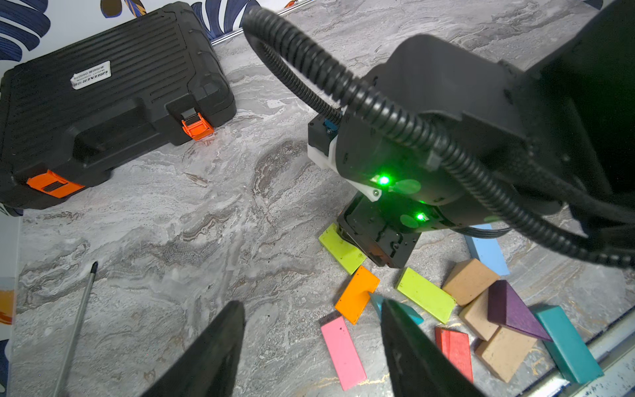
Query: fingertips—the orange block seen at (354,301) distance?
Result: 19.5 cm
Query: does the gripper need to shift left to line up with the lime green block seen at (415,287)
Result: no
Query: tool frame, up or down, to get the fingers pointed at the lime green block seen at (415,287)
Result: down
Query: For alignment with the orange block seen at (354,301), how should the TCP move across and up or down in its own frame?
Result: right 5.0 cm, down 14.6 cm
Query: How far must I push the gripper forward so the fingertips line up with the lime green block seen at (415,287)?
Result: 12.5 cm
